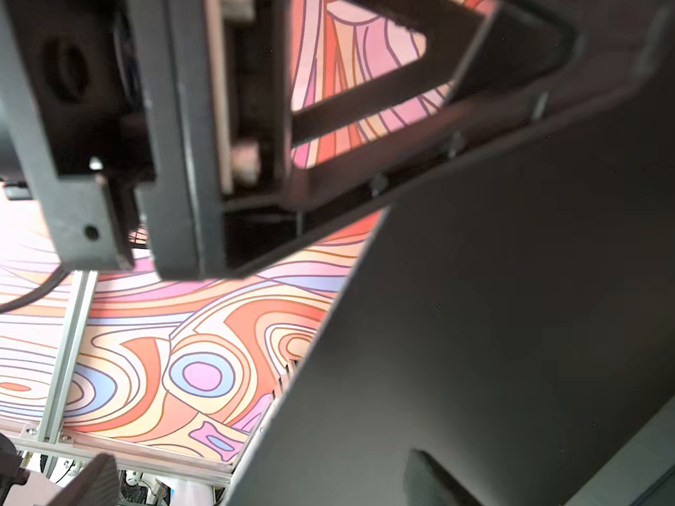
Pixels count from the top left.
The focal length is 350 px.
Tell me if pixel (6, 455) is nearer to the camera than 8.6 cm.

nope

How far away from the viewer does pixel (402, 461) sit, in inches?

Close to 7.2 in.

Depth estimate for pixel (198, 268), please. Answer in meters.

0.062 m.

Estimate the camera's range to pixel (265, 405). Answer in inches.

Approximately 25.7 in.

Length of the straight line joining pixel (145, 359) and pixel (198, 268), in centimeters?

Roughly 59.3 cm in a straight line.

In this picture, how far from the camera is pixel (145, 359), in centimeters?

54.1 cm from the camera.

